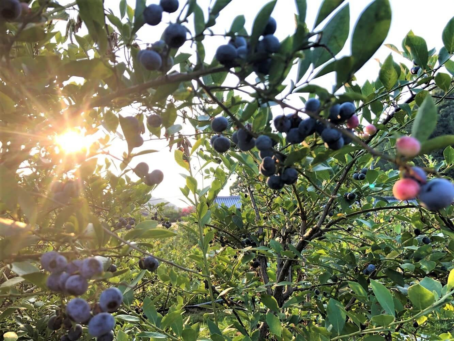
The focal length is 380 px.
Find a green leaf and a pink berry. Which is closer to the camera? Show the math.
Green leaf: pixel (332, 36), depth ≈ 24.5 cm
Pink berry: pixel (406, 189), depth ≈ 18.8 cm
Depths: 18.8 < 24.5
Closer: pink berry
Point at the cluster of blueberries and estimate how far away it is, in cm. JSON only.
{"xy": [244, 49], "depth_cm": 22.8}
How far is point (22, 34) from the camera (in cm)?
23.2
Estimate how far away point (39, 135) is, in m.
0.271
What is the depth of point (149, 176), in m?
0.306
